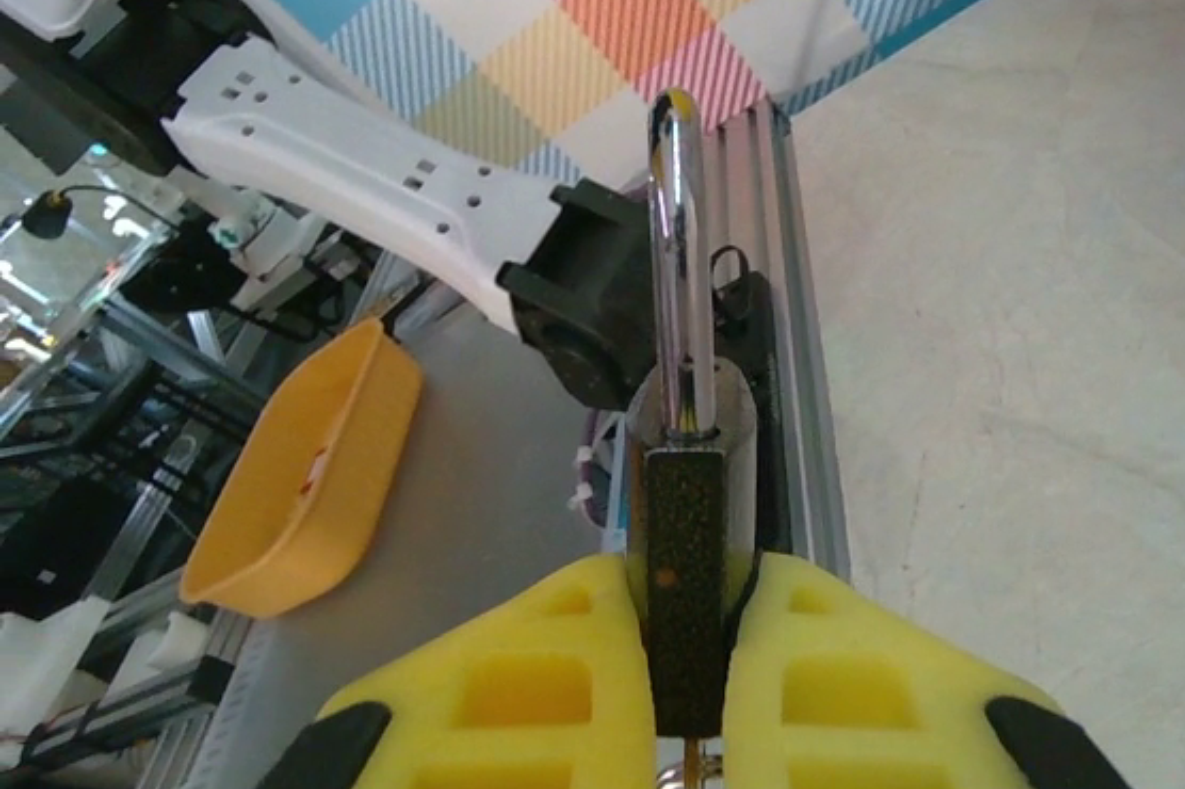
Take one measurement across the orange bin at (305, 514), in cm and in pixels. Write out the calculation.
True span ~ 23.0 cm
Edge pixels: (247, 614), (385, 337)
Span in the image = sqrt((385 - 247)**2 + (614 - 337)**2) = 309 px
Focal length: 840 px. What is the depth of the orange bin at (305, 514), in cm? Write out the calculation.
Distance = focal length * true span / span in the image = 840 * 23.0 / 309 = 62.5 cm
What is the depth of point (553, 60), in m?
0.663
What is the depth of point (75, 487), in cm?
307.8
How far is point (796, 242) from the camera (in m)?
0.528
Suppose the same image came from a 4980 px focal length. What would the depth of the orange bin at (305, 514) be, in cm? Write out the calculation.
Distance = focal length * true span / span in the image = 4980 * 23.0 / 309 = 370.7 cm
